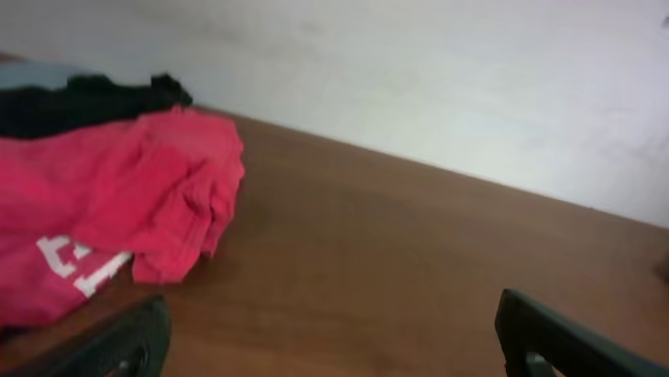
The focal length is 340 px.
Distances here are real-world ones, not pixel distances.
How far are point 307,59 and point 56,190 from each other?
0.40 meters

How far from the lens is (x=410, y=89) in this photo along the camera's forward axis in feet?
1.89

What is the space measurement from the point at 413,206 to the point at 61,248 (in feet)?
1.32

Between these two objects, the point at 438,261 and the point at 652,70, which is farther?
the point at 652,70

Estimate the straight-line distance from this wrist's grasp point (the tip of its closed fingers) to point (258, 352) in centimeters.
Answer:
18.7

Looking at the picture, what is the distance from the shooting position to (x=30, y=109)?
0.36m

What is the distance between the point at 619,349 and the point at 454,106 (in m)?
0.58

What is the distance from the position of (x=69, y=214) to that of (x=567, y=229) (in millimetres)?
682

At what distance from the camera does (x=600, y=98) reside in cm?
57.7

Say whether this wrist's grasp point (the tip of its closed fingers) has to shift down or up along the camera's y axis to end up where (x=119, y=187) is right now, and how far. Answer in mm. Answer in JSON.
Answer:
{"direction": "up", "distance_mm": 35}

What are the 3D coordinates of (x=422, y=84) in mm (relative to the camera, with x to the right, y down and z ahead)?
(147, -176, 571)

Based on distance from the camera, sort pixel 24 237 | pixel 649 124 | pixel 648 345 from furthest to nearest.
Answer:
1. pixel 649 124
2. pixel 648 345
3. pixel 24 237

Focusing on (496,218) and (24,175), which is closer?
(24,175)

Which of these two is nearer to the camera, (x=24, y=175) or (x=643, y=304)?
(x=24, y=175)

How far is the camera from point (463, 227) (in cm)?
48.7

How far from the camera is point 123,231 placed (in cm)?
26.1

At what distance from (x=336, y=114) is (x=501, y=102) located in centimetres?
28.7

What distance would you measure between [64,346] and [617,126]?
2.589 feet

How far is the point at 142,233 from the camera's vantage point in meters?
0.26

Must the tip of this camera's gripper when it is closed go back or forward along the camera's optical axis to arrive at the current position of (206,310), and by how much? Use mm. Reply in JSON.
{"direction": "forward", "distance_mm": 172}

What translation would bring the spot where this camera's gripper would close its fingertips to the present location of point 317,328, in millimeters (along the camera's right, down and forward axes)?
(-14, 82, 188)

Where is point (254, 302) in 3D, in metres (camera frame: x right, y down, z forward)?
(-0.068, 0.095, 0.286)

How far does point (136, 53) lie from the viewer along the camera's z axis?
0.55m

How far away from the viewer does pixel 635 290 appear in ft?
1.56

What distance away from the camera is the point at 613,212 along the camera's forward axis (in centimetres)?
70.5

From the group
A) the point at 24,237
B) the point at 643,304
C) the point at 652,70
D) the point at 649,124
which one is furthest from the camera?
the point at 649,124

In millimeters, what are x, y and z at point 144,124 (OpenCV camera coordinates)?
(-203, -69, 359)
